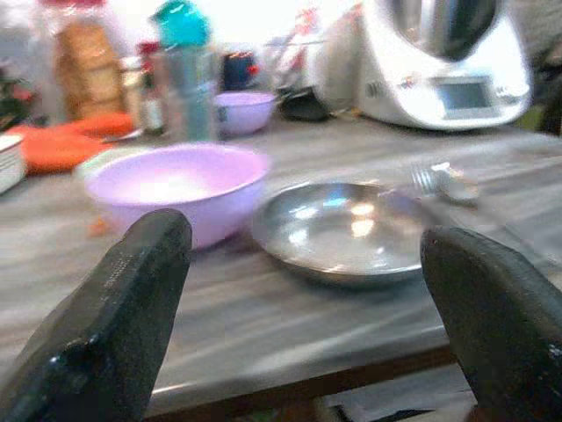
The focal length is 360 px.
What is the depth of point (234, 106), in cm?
60.5
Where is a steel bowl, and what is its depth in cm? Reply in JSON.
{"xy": [349, 235], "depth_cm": 31.0}
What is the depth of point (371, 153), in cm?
54.4
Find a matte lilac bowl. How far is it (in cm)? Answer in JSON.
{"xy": [212, 182], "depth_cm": 34.9}
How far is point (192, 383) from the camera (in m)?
0.186
